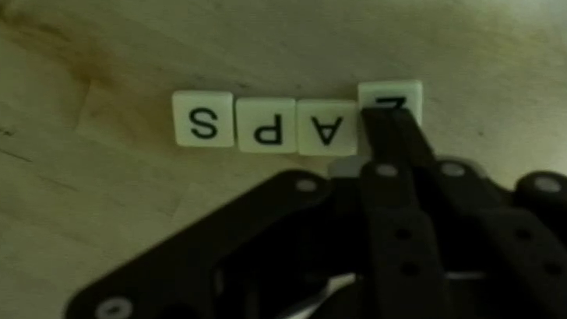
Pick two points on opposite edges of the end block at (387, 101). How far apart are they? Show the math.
Real span ~ 1.9 cm
Edges: (358, 101), (422, 101)
Apparent span = 422 - 358 = 64 px
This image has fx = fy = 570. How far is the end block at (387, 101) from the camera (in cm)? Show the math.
Distance = focal length * real span / apparent span = 570 * 1.9 / 64 = 16.9 cm
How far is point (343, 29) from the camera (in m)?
0.164
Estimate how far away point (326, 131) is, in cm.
17.8
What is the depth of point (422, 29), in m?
0.163
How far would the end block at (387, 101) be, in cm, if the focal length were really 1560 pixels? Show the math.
Distance = focal length * real span / apparent span = 1560 * 1.9 / 64 = 46.3 cm
